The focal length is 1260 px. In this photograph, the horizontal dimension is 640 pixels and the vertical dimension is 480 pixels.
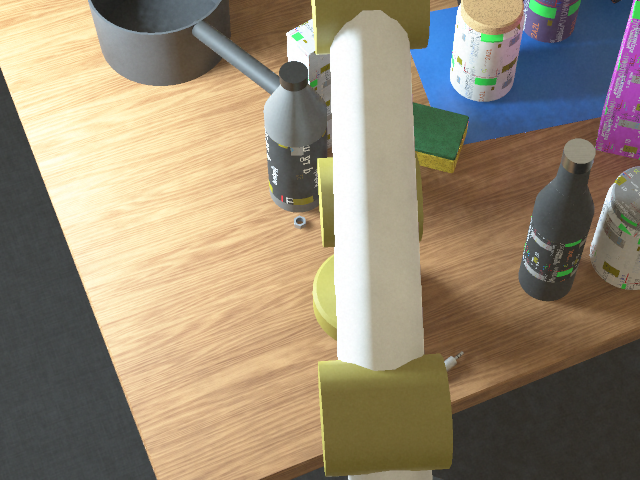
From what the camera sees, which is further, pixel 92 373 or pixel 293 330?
pixel 92 373

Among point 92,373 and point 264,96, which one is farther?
point 92,373

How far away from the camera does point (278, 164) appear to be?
1.373 m

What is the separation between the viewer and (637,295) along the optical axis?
1.375 m

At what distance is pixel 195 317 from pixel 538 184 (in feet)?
1.395

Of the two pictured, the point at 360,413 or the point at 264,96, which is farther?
the point at 264,96

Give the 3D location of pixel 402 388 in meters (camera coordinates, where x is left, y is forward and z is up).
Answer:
(-0.060, 0.917, -0.108)

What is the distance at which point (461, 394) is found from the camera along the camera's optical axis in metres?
1.312

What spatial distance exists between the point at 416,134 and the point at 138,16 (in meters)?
0.405

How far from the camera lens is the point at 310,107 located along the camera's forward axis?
4.301 feet

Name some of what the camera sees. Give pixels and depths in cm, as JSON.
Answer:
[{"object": "jar", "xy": [486, 47], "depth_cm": 143.7}]

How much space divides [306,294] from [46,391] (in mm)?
978

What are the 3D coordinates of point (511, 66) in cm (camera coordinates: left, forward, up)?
(-22.5, 148.2, 20.4)

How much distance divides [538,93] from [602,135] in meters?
0.112

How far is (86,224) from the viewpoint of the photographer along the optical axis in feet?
4.703

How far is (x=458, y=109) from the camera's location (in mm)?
1519

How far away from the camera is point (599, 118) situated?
1510mm

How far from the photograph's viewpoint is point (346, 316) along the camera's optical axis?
957 millimetres
